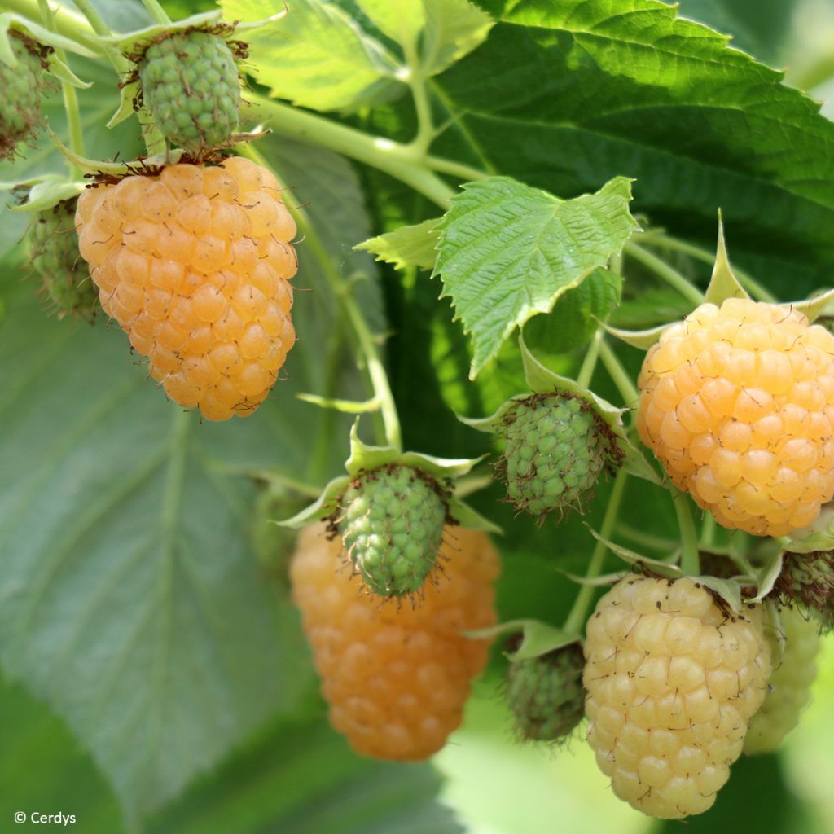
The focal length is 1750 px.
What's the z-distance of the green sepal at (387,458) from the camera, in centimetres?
That's 17.6 centimetres.

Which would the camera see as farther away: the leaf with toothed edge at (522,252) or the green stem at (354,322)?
the green stem

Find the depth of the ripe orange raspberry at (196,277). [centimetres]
The ripe orange raspberry at (196,277) sits about 15.5 centimetres away.

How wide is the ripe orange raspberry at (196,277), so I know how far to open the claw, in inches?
Around 0.9 inches, I'd say.

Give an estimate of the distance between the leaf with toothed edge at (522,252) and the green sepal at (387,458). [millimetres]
~27 millimetres

